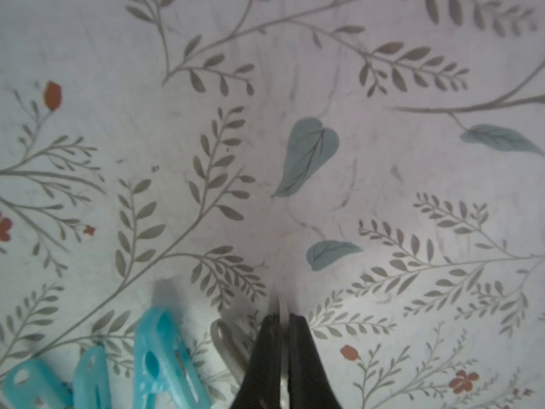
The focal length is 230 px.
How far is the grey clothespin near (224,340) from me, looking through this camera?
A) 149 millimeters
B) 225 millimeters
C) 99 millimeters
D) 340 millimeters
C)
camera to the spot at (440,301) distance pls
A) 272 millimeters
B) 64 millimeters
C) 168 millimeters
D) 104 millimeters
D)
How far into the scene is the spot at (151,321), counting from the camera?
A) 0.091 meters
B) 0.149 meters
A)
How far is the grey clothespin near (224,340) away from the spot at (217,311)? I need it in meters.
0.011 meters
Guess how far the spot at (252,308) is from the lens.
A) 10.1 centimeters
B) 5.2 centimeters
A)
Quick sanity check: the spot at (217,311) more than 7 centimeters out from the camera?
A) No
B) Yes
B)
